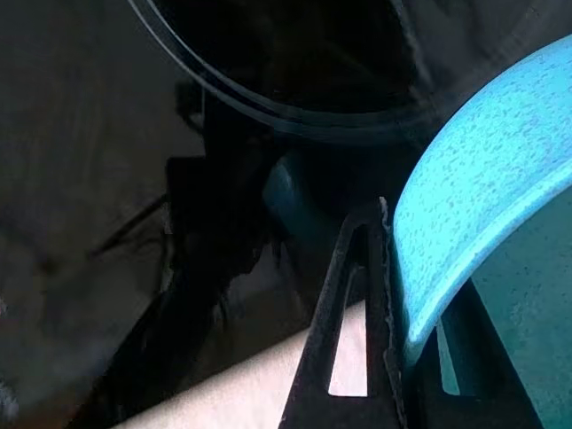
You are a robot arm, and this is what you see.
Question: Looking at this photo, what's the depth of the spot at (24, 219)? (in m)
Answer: roughly 0.225 m

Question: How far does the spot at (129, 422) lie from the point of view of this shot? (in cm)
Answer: roughly 24.8 cm

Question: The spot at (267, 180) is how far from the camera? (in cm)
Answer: roughly 24.4 cm

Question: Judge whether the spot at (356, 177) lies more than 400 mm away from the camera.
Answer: no

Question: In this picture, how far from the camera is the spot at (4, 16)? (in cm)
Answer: roughly 21.6 cm

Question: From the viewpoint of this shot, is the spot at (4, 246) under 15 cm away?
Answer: no

